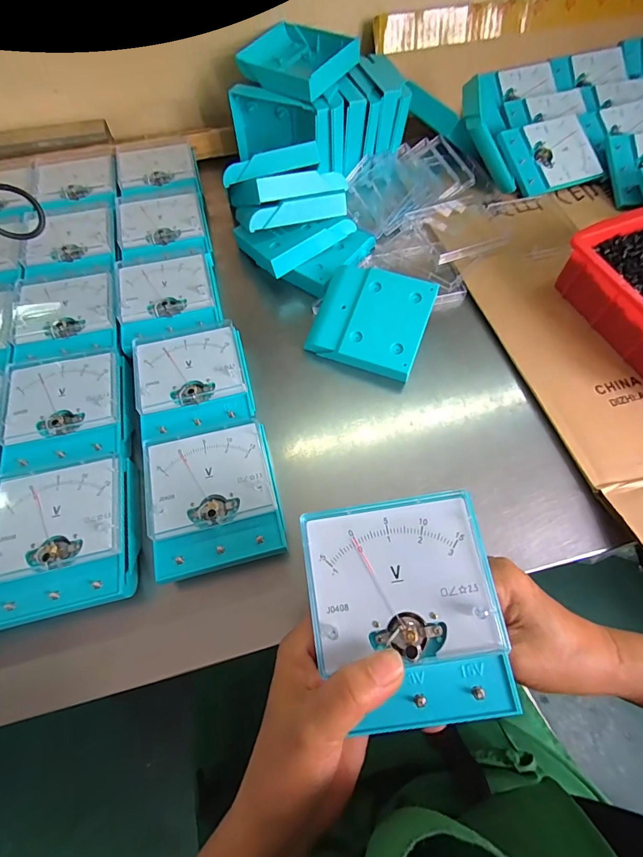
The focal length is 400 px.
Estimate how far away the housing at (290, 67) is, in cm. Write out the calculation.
Edges: (241, 49), (346, 73)
True size ~ 12.8 cm
Size in pixels = sqrt((346 - 241)**2 + (73 - 49)**2) = 108 px
Distance from the camera = focal length * true size / size in pixels = 400 * 12.8 / 108 = 47.4 cm
